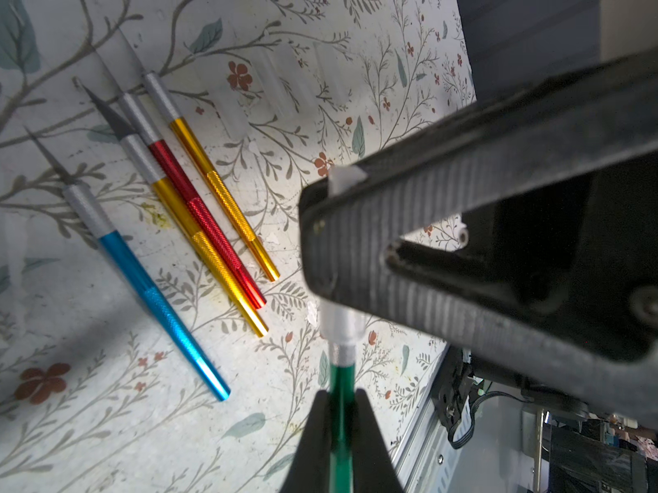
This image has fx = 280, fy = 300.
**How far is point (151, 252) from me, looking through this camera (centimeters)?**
12.9

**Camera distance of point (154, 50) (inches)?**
5.2

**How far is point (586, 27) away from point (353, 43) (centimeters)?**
37.6

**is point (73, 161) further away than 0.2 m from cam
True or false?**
false

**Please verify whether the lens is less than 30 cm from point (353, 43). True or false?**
true

